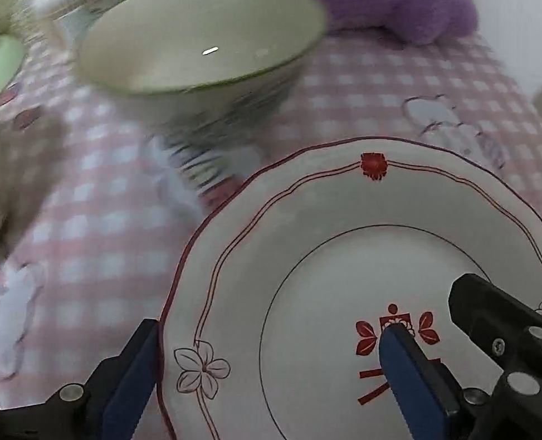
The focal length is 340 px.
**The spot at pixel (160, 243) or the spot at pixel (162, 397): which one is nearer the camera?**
spot at pixel (162, 397)

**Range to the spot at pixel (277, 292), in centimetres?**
13.5

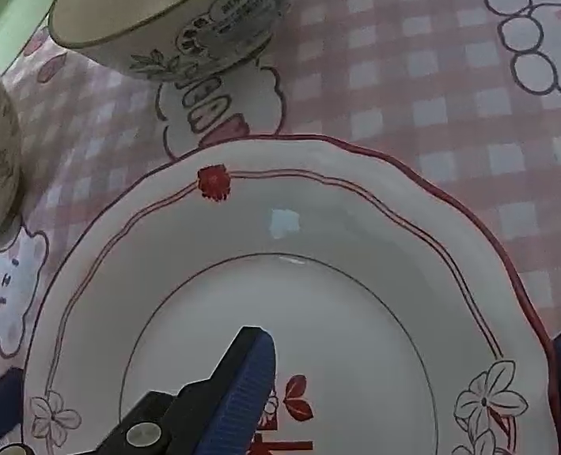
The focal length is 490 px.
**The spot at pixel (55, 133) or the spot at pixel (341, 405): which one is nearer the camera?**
spot at pixel (341, 405)

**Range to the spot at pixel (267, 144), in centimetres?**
14.7

